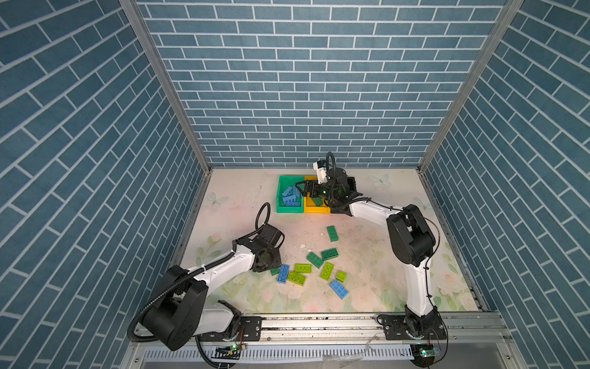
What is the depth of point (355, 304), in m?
0.809
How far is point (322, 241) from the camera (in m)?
0.964
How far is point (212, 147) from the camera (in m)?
1.172
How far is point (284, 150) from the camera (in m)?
1.183
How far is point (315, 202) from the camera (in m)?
1.068
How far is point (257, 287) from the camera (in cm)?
84.2
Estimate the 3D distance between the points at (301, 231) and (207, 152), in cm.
66.5
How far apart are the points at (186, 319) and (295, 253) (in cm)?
54.5
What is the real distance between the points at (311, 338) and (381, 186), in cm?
75.6
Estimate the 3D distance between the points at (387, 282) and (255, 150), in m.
0.862
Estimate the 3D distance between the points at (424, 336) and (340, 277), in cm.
31.6
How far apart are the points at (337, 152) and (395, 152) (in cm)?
31.0
